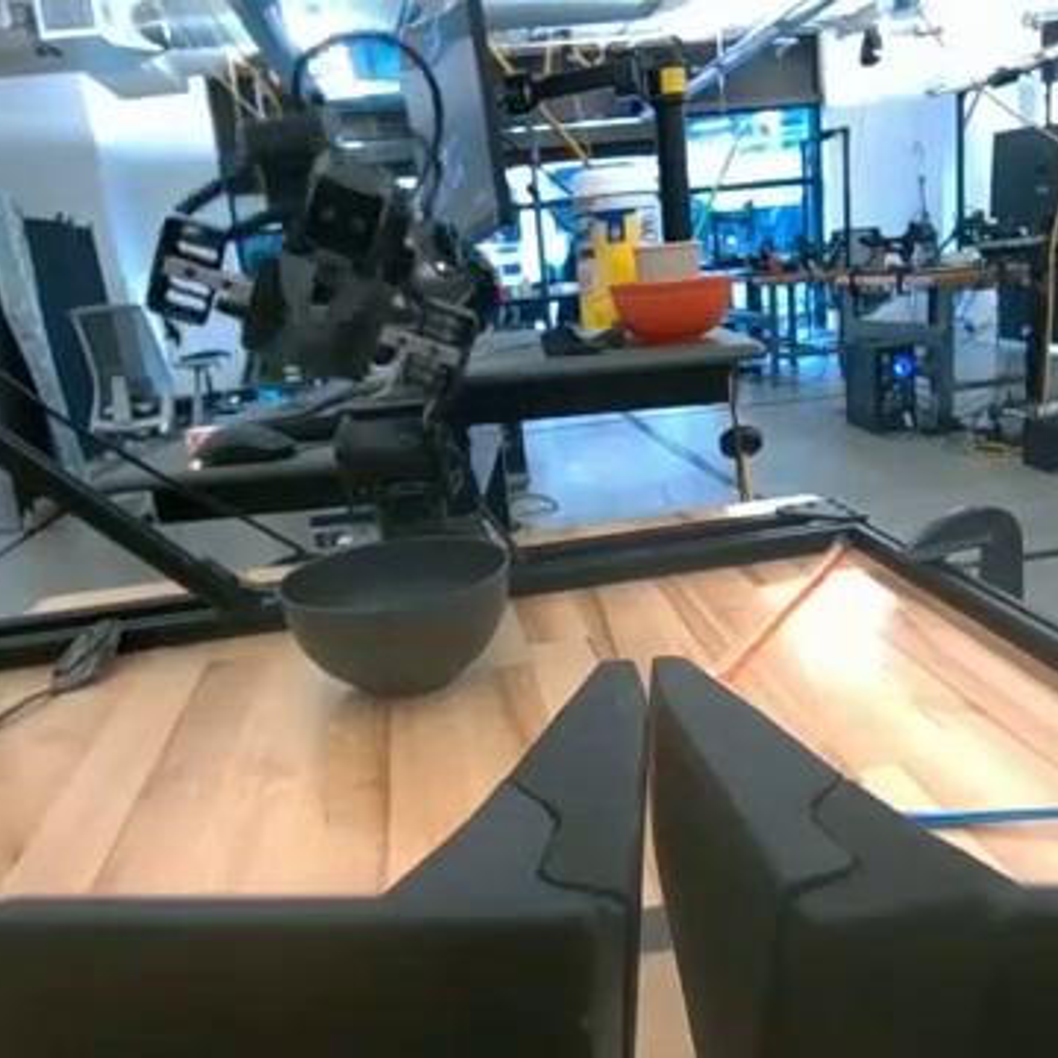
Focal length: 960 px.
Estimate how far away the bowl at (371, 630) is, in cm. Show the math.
Actual size ≈ 13.1 cm
Edges: (286, 617), (501, 617)
Apparent size = 501 − 286 = 215 px
Depth = focal length × actual size ÷ apparent size = 960 × 13.1 ÷ 215 = 58.5 cm
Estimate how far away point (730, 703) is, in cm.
9.1
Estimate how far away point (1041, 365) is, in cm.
443.5
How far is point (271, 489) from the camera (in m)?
1.060
